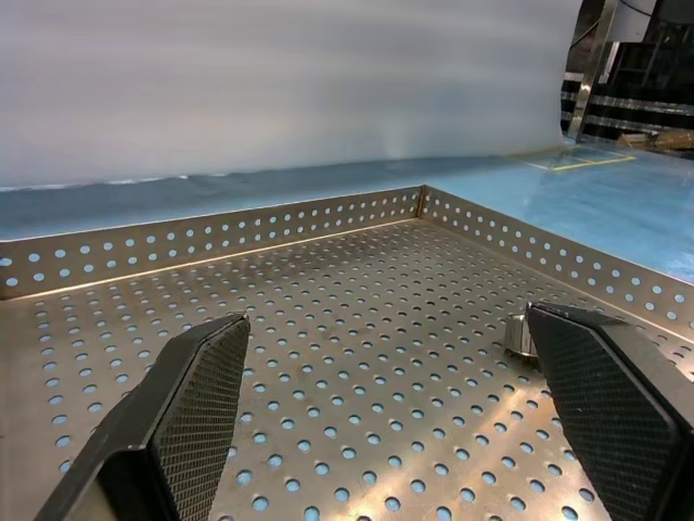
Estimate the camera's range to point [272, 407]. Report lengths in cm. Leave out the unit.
21.7
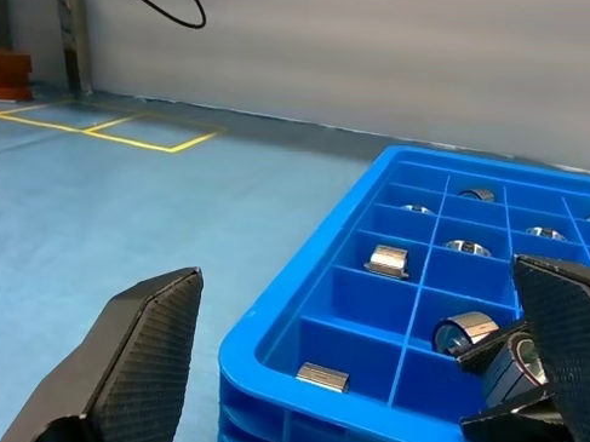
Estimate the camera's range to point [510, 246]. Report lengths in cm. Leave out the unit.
31.7
